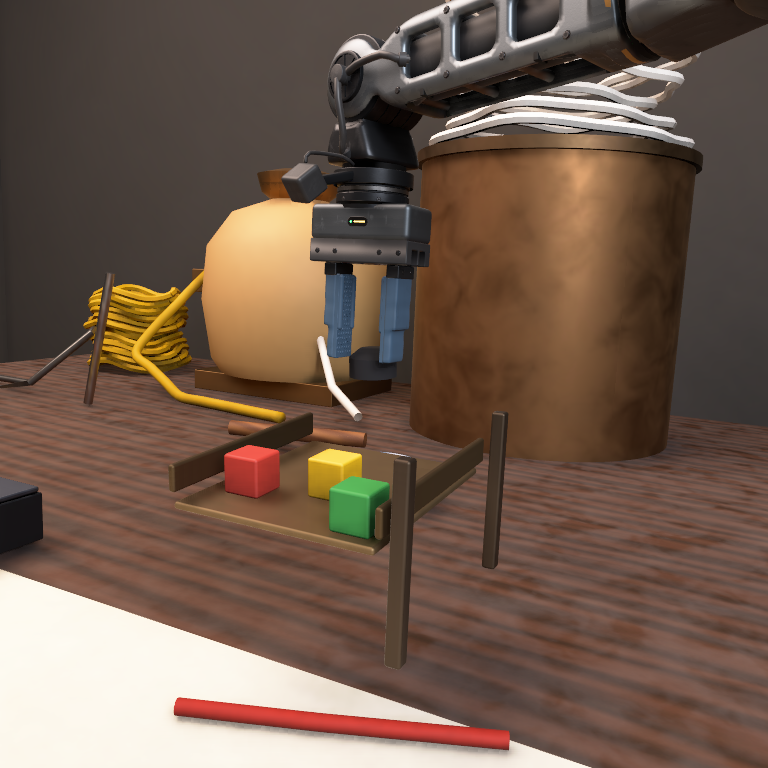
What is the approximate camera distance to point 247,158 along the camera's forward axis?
221.7 centimetres

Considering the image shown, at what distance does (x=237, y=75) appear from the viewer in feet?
7.209

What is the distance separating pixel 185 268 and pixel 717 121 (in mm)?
1589

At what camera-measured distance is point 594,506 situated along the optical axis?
0.870 m

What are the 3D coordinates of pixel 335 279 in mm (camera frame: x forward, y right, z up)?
(648, -43, 93)

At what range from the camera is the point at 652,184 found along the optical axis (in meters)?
1.036

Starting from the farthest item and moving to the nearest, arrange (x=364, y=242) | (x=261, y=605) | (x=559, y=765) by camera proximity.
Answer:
(x=364, y=242)
(x=261, y=605)
(x=559, y=765)

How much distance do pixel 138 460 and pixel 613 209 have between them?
737mm

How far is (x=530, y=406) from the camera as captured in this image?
1069mm

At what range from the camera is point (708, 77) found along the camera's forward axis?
5.355ft

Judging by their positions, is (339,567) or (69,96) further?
(69,96)

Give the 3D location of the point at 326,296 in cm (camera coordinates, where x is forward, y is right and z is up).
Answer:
(65.4, -5.1, 7.8)

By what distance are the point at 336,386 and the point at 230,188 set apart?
1.176 metres

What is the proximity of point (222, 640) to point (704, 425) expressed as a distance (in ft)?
3.729

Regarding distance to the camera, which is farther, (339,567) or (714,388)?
(714,388)

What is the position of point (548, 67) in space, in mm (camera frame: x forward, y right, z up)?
(519, 116, 224)

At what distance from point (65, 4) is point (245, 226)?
166.2 centimetres

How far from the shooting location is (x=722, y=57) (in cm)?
161.5

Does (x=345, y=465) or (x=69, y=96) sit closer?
(x=345, y=465)

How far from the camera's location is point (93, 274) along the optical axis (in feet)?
8.426

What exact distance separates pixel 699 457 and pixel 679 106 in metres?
0.932

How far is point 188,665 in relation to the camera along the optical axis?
0.484 metres

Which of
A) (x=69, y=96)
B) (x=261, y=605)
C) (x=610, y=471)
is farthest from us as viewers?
(x=69, y=96)
